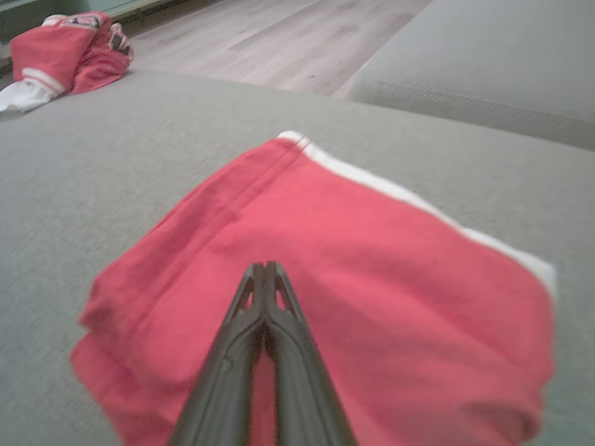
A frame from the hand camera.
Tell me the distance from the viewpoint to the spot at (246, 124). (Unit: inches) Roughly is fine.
12 in
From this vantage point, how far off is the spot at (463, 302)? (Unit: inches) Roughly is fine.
4 in
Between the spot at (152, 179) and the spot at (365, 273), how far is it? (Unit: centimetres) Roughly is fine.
19 cm
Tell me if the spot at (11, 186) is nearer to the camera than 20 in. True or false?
true
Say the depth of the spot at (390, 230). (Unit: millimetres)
131 mm
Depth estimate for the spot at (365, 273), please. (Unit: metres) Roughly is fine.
0.12 m
